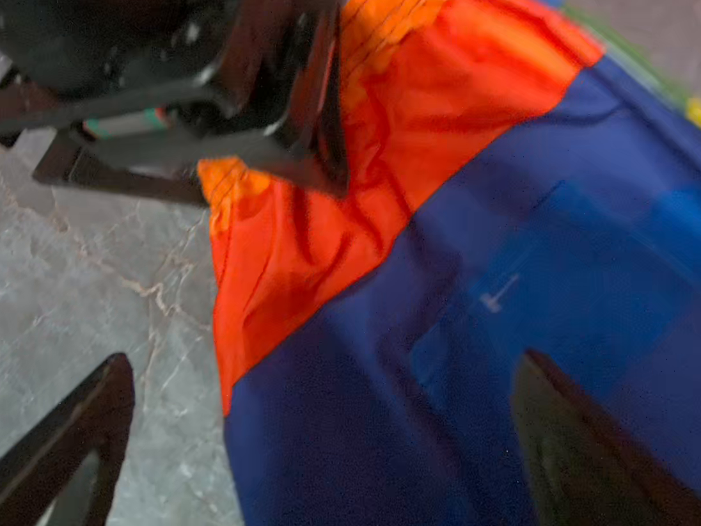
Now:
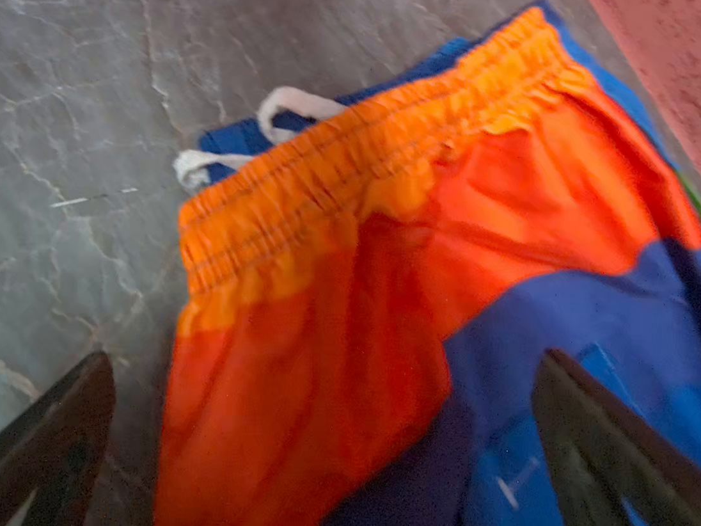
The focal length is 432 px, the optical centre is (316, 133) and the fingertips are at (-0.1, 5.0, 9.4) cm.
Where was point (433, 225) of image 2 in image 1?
[384, 127]
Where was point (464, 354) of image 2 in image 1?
[443, 217]
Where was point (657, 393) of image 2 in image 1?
[644, 207]
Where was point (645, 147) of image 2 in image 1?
[519, 0]
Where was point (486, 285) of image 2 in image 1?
[450, 160]
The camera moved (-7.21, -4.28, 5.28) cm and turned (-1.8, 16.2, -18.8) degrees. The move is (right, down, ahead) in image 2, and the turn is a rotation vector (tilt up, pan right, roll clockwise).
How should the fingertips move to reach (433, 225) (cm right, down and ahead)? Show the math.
Same point in image 1: (384, 127)
Lens distortion: small
Without the rotation = (384, 127) rotated by (1.8, -16.2, 18.8) degrees = (264, 116)
Parallax in x = 264 − 433 = -169 px
Pixels from centre = 264 − 316 = -52 px
Depth = (focal length × move right − pixels from centre × move ahead) ÷ parallax = (432 × (-7.21) − (-52) × 5.28) ÷ (-169) = (-3114.72 − (-274.56)) ÷ (-169) = -2840.16 ÷ (-169) = 16.8 cm
Right of the camera ≈ 4.6 cm
Down from the camera ≈ 3.4 cm
From the fingertips = (right, down, depth) − fingertips = (4.6, 3.4, 16.8) − (-0.1, 5.0, 9.4) = (4.7, -1.6, 7.4) cm
If I closed now, would that point be between the fingertips? no
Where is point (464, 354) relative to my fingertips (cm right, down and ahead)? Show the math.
Same point in image 1: (443, 217)
Lens distortion: small
Without the rotation = (443, 217) rotated by (1.8, -16.2, 18.8) degrees = (289, 216)
Parallax in x = 289 − 464 = -175 px
Pixels from centre = 289 − 316 = -27 px
Depth = (focal length × move right − pixels from centre × move ahead) ÷ parallax = (432 × (-7.21) − (-27) × 5.28) ÷ (-175) = (-3114.72 − (-142.56)) ÷ (-175) = -2972.16 ÷ (-175) = 17.0 cm
Right of the camera ≈ 5.8 cm
Down from the camera ≈ 8.2 cm
From the fingertips = (right, down, depth) − fingertips = (5.8, 8.2, 17.0) − (-0.1, 5.0, 9.4) = (5.9, 3.2, 7.6) cm
If I closed now, would that point be between the fingertips? no
